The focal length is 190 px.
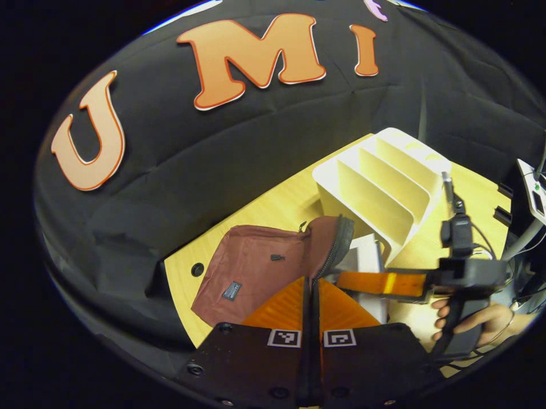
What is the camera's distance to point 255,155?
529mm

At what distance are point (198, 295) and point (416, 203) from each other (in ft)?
1.86

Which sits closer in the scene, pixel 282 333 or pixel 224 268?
pixel 282 333

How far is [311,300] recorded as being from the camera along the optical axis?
0.10m

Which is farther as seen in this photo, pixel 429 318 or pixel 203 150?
pixel 203 150

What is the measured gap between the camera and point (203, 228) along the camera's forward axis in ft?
2.03

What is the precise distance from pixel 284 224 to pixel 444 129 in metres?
1.18

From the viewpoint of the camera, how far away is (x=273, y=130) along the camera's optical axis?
493mm

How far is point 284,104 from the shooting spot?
445 millimetres

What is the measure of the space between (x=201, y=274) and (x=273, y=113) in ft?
1.93

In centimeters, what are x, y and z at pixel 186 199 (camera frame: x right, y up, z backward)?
(-25.9, 1.7, -50.2)

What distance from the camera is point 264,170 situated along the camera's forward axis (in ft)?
1.94

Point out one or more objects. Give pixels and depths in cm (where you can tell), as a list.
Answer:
- schoolbag [251,267]: 39.2 cm
- empty bookshelf [380,187]

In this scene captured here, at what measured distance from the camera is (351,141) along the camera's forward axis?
2.363ft

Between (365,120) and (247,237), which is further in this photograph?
(365,120)

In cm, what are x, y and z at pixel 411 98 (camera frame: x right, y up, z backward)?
(80.3, 77.1, -68.7)

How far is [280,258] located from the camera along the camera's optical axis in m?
0.39

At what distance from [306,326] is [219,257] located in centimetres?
38.1
